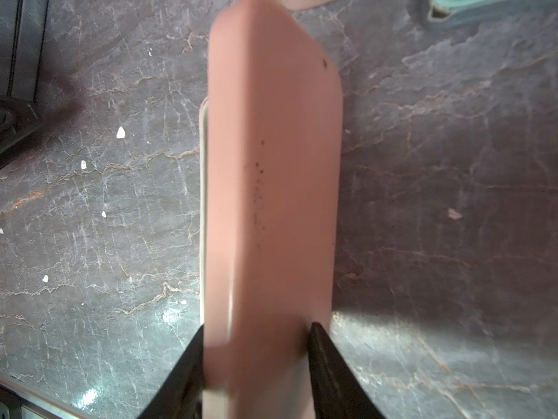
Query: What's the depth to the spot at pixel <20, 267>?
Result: Depth: 218 mm.
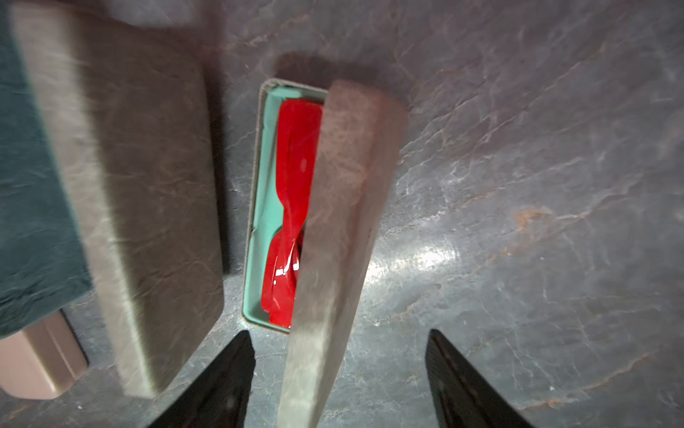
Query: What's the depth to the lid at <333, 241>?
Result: Depth: 83 mm.
